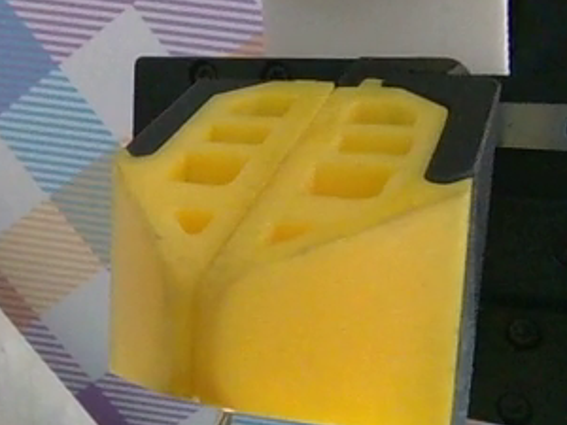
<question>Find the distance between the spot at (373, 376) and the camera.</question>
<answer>3.5 in.</answer>
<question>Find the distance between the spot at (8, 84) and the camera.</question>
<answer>26.2 in.</answer>
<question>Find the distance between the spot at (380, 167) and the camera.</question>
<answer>3.9 in.</answer>
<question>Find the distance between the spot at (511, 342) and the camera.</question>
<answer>5.7 in.</answer>
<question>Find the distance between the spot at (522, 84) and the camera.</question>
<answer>6.0 in.</answer>
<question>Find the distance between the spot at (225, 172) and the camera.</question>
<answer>4.0 in.</answer>
